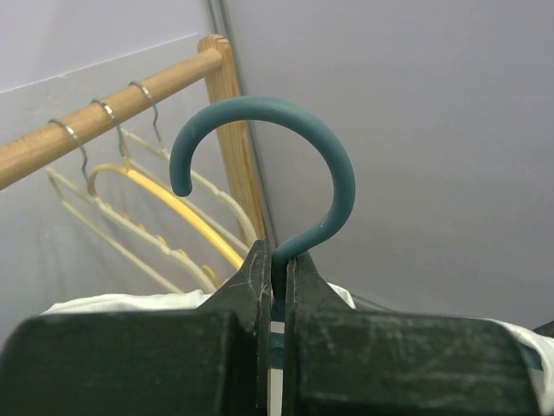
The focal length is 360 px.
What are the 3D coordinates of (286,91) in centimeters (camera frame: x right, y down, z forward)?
(1.8, -22.4, 68.8)

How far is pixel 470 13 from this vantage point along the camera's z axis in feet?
1.460

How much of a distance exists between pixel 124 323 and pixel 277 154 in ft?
2.531

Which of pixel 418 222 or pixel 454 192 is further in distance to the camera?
pixel 418 222

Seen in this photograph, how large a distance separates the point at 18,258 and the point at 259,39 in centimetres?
53.4

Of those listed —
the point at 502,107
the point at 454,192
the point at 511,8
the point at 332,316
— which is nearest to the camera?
the point at 332,316

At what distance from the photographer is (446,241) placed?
0.640 m

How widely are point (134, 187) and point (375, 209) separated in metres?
0.452

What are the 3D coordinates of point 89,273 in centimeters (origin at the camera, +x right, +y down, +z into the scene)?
(-31.7, 11.0, 60.6)

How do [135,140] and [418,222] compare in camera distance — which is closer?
[135,140]

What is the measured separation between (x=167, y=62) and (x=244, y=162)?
0.772ft

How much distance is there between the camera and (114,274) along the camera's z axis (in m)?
0.642

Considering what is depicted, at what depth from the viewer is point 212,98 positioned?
1.727 ft

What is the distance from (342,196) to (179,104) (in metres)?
0.627

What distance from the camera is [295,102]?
68.7cm

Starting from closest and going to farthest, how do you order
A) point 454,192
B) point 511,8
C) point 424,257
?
point 511,8 < point 454,192 < point 424,257

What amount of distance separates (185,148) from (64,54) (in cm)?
52.7

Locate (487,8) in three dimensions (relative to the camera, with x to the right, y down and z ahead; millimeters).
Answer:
(258, -244, 432)

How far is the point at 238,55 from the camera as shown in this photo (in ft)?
2.339

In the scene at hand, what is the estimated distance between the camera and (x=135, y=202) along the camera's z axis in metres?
0.643

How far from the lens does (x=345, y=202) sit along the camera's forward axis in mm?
105

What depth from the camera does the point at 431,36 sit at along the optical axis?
1.590 ft
